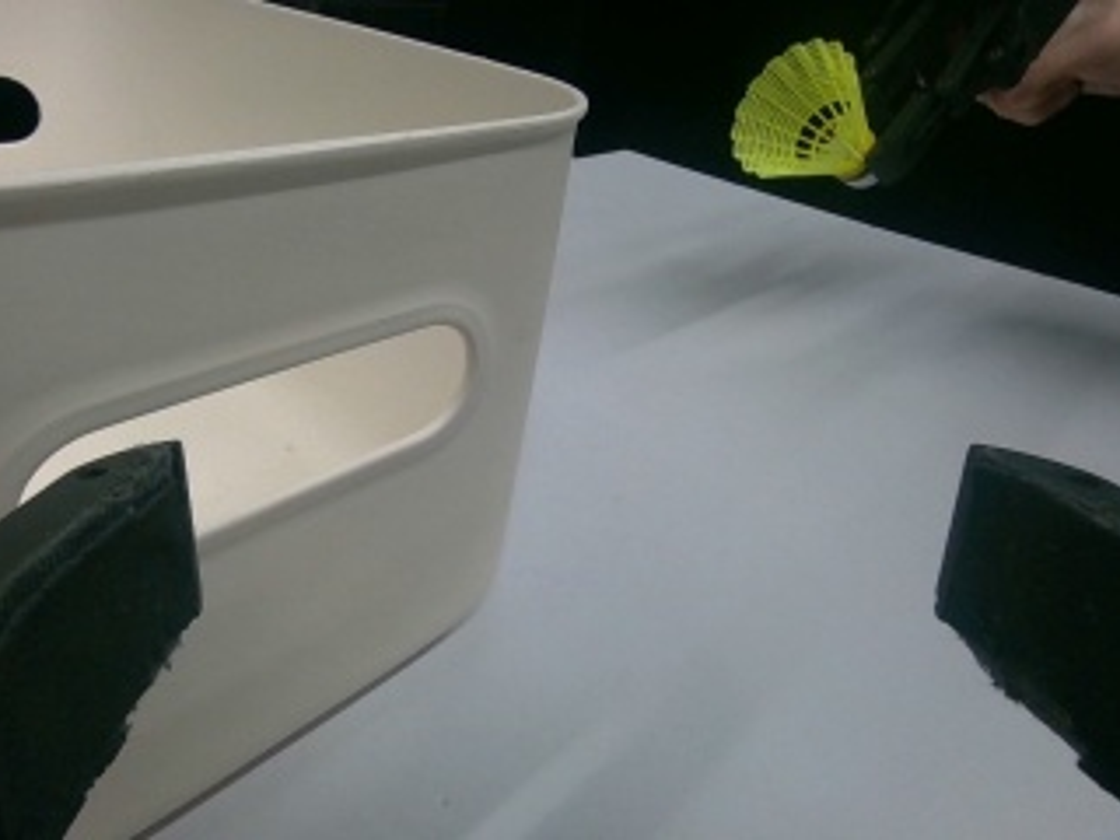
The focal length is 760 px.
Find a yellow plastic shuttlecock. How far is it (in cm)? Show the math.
Pixel: (803, 131)
Opposite edges: (741, 106), (863, 111)
Apparent size = sqrt((863 - 741)**2 + (111 - 106)**2) = 122 px
True size ~ 5.7 cm
Distance from the camera = focal length * true size / apparent size = 760 * 5.7 / 122 = 35.5 cm
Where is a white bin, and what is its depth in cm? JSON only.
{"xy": [271, 201], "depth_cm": 11.5}
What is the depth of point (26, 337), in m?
0.10
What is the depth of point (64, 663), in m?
0.06
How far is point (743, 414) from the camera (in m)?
0.35
